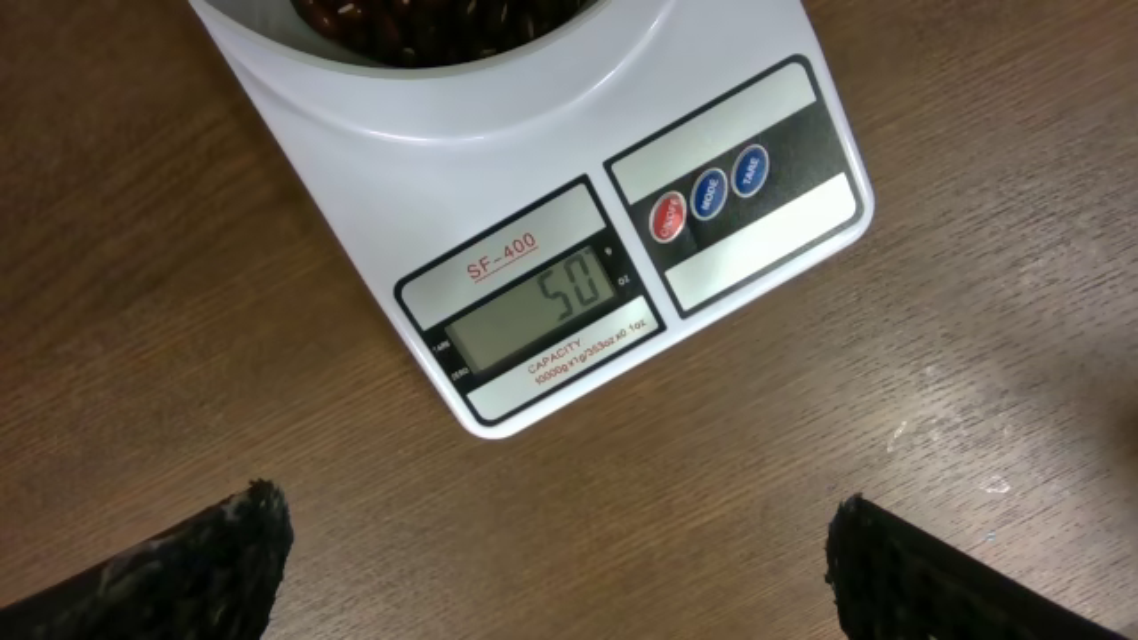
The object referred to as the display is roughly 52 mm long.
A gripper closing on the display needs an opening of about 17 mm.
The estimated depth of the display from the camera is 180 mm.
